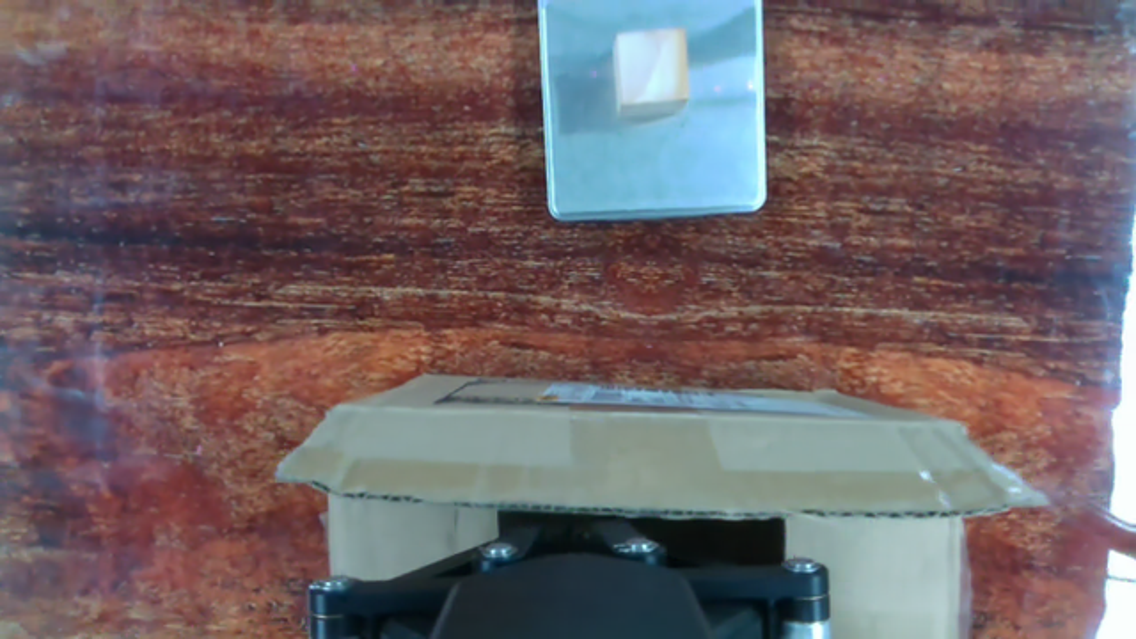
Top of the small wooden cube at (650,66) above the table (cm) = 4.9
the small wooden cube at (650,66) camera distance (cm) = 35.0
